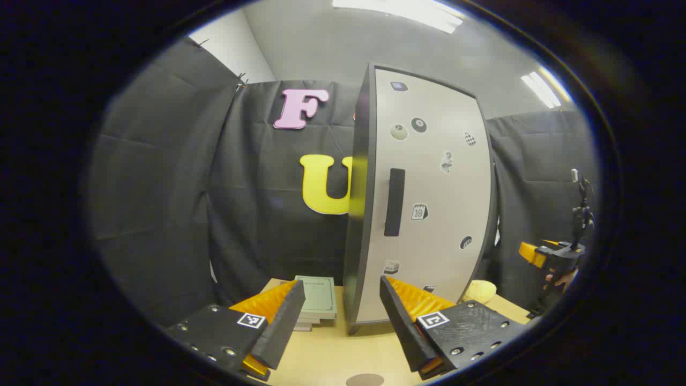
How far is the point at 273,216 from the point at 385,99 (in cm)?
74.2

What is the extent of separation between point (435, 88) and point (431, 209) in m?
0.416

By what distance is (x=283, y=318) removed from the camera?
82 millimetres

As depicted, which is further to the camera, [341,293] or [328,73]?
[328,73]

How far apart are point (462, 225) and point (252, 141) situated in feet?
3.383

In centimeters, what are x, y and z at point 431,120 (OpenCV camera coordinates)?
(23.0, -22.2, 35.9)

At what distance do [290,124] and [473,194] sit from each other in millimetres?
935

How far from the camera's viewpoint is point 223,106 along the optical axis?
2.387 ft

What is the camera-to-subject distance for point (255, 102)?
835 mm

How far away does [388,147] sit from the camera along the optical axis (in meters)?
0.354

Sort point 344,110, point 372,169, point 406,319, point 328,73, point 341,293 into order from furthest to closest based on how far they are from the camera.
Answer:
point 328,73 → point 344,110 → point 341,293 → point 372,169 → point 406,319

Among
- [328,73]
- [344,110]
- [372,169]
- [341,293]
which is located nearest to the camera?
[372,169]

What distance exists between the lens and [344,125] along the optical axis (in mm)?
889

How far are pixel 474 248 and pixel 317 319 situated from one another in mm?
570

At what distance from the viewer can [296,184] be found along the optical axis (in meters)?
0.815

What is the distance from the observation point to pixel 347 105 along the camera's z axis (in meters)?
0.903

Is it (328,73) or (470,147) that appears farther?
(328,73)

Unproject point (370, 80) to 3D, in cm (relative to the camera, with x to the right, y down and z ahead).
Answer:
(7.7, -35.4, 35.7)

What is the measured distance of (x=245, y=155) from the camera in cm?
80.1

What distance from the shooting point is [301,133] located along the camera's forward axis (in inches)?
33.77

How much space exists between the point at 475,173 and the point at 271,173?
0.855 m

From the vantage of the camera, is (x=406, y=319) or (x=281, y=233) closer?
(x=406, y=319)

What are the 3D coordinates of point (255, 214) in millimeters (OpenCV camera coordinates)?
(-440, 104, 786)
